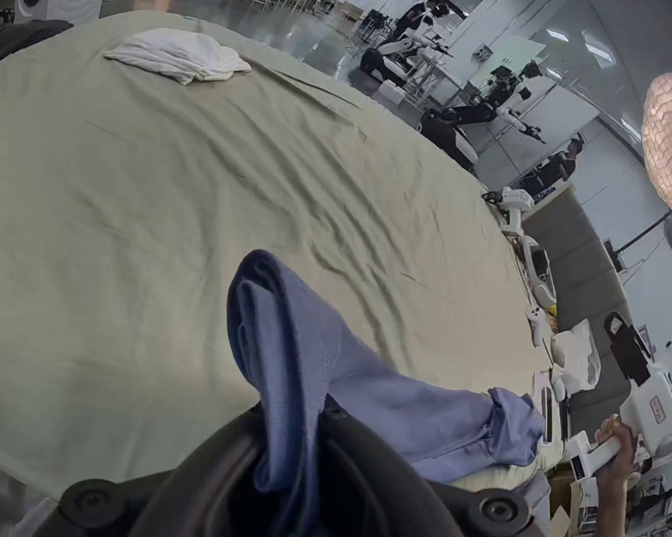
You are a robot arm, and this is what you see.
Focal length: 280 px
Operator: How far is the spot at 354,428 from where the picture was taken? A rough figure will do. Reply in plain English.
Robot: The spot at 354,428 is at a depth of 8 cm.
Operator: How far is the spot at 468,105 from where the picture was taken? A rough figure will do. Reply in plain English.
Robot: The spot at 468,105 is at a depth of 225 cm.
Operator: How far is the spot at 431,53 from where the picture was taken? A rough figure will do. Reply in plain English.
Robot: The spot at 431,53 is at a depth of 291 cm.
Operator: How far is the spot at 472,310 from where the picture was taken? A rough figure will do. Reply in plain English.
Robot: The spot at 472,310 is at a depth of 51 cm.
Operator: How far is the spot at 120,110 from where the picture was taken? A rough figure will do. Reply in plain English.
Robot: The spot at 120,110 is at a depth of 27 cm.
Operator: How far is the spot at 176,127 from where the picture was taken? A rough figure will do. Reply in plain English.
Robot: The spot at 176,127 is at a depth of 31 cm.
